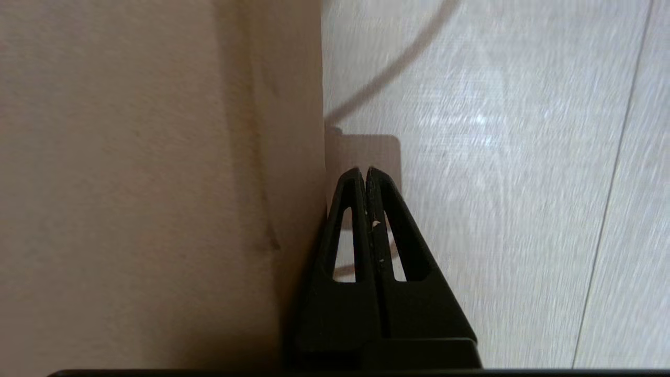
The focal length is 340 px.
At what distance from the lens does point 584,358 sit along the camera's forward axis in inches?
8.22

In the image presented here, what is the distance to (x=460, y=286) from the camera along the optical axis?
0.637 ft
